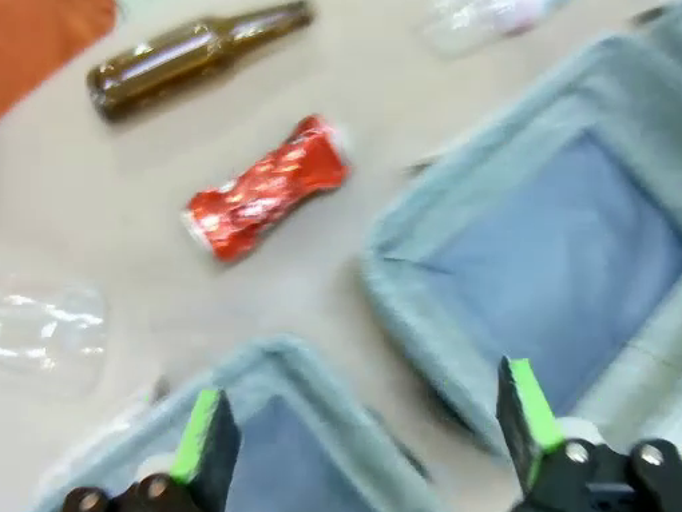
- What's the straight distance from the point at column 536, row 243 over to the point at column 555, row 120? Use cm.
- 11.2 cm
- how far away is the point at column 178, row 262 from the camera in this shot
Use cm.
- 35.5 cm
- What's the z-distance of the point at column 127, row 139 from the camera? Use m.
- 0.376 m
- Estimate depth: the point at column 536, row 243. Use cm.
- 36.4 cm
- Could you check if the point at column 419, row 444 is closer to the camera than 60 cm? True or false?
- True
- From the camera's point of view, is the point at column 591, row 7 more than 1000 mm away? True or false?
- False
